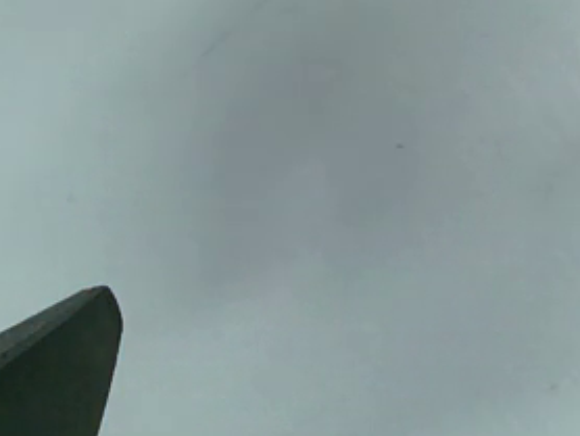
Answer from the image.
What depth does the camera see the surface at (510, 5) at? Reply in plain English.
The camera is separated from the surface at (510, 5) by 0.209 metres.
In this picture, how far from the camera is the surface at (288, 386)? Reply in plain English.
The estimated depth of the surface at (288, 386) from the camera is 0.264 metres.
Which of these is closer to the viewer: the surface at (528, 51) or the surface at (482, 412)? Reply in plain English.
Weighing the surface at (528, 51) against the surface at (482, 412) for camera distance, the nearer is the surface at (528, 51).
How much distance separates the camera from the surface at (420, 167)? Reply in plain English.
The scene depth at the surface at (420, 167) is 0.229 metres.
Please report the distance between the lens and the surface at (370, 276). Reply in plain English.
The surface at (370, 276) appears at a camera distance of 0.244 metres.
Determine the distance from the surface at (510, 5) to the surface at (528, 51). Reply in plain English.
The 3D distance between the surface at (510, 5) and the surface at (528, 51) comes to 0.013 metres.
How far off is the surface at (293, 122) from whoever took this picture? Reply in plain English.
By my estimate, the surface at (293, 122) is 0.239 metres from the camera.
